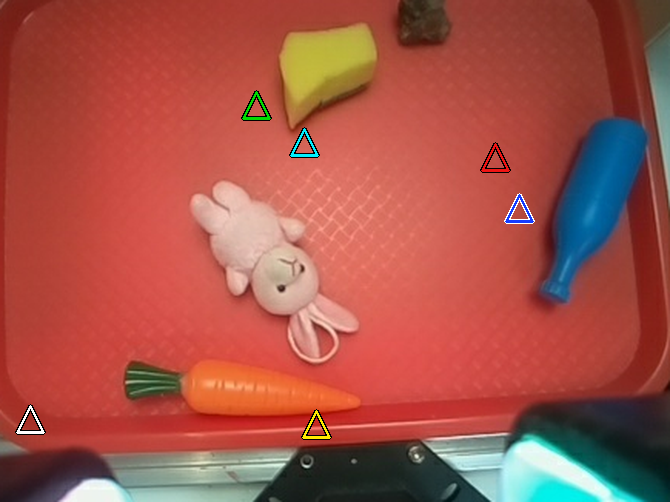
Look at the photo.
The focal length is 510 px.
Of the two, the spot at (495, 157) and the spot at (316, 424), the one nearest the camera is the spot at (316, 424).
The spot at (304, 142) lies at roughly 341 millimeters from the camera.
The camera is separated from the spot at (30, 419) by 292 millimeters.
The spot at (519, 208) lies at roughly 339 millimeters from the camera.
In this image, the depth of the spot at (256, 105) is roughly 344 millimeters.
